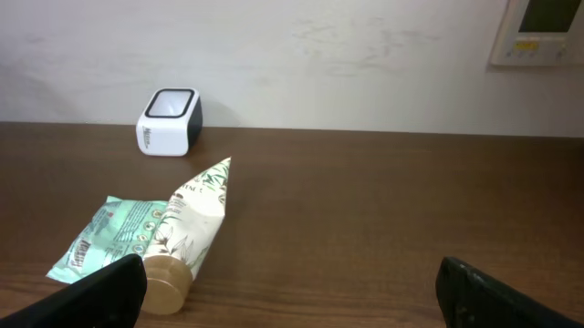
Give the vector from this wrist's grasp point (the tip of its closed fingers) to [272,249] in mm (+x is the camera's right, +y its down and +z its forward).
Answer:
(-19, 62, 238)

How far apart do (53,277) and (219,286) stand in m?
0.165

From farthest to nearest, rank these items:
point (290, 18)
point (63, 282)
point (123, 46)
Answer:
point (123, 46), point (290, 18), point (63, 282)

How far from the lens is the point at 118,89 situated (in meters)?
0.617

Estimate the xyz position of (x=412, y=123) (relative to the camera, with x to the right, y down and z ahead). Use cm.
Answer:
(25.7, -8.2, 61.5)

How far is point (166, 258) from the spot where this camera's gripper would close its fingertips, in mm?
201

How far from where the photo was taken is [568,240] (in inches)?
13.72

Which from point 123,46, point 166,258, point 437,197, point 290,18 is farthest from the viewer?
point 123,46

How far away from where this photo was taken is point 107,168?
0.488 metres

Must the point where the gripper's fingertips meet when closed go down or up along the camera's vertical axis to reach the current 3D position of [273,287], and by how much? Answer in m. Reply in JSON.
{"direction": "down", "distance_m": 0.087}

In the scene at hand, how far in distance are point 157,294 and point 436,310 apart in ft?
0.814

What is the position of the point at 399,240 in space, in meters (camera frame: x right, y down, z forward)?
(0.129, 0.091, 0.346)

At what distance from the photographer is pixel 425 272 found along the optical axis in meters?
0.305

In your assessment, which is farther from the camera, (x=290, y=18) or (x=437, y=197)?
(x=290, y=18)

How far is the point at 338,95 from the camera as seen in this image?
0.596 m

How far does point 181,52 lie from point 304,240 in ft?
1.459

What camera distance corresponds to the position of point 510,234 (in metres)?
0.355

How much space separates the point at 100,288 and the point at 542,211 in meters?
0.505

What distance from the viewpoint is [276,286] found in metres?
0.289

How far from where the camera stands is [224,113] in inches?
24.76

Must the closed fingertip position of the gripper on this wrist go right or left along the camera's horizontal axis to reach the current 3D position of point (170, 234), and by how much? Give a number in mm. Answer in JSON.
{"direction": "left", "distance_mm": 114}

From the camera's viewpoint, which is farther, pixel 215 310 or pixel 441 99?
pixel 441 99

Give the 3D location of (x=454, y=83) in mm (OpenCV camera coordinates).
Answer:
(321, -155, 571)

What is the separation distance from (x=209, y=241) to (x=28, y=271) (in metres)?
0.186

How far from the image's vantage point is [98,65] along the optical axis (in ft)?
1.948

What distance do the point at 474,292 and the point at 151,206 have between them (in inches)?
13.16
